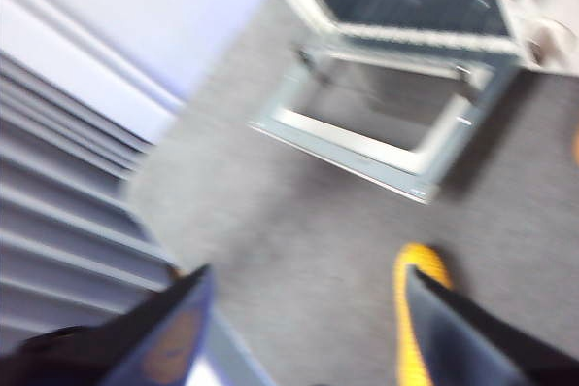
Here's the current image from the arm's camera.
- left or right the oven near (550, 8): Right.
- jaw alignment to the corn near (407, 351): Right 7.3 cm, down 16.9 cm.
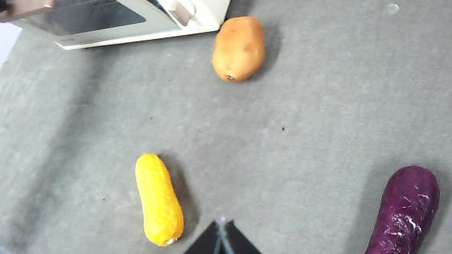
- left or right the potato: Right.
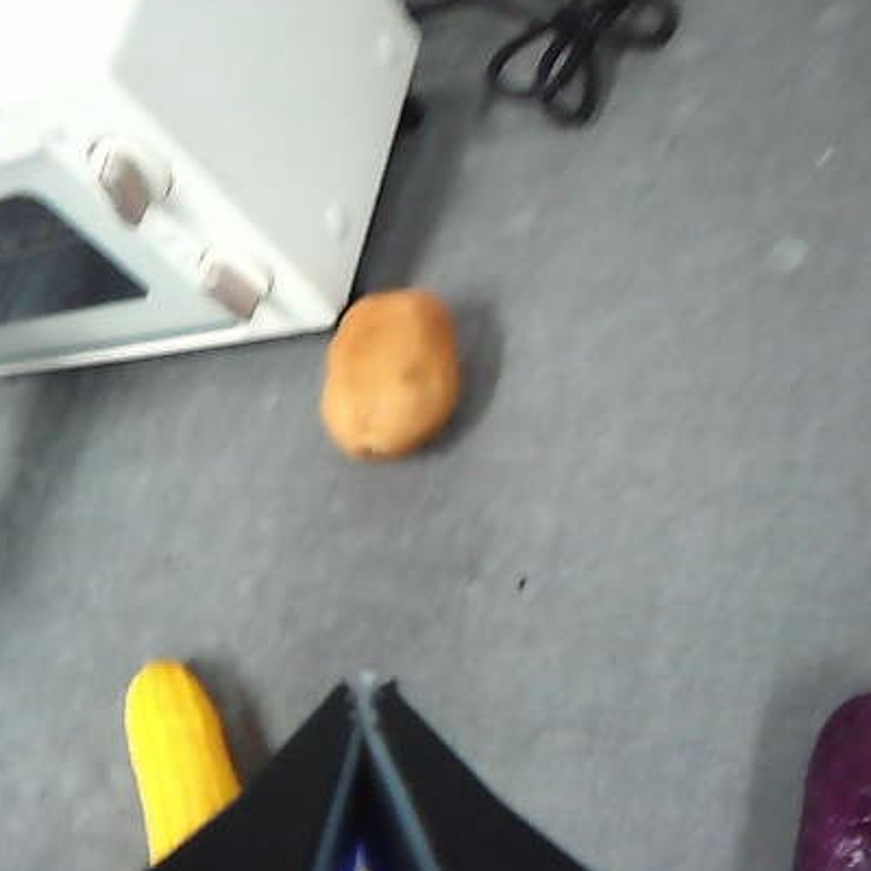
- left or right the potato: Right.
